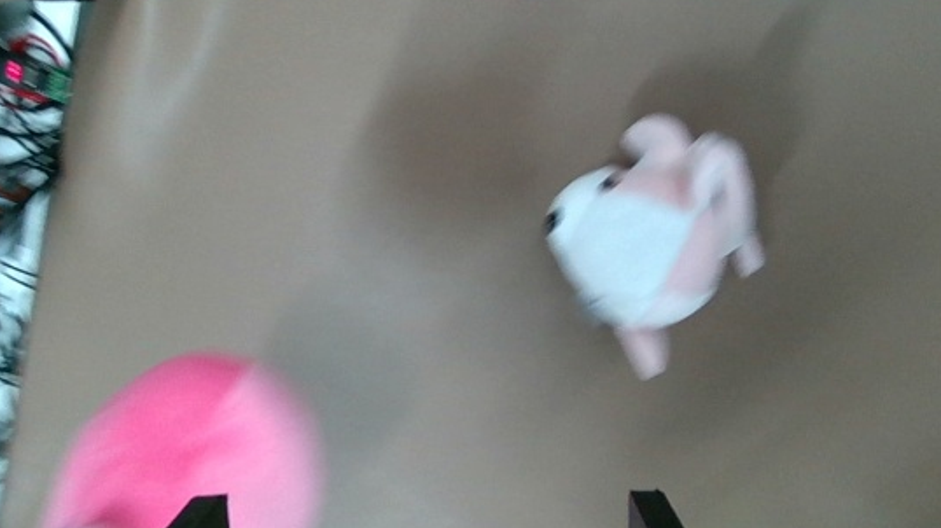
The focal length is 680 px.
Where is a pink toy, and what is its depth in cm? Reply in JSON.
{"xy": [642, 236], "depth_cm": 40.9}
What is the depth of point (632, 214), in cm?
41.3
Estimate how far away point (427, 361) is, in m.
0.701
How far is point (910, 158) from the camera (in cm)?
49.7
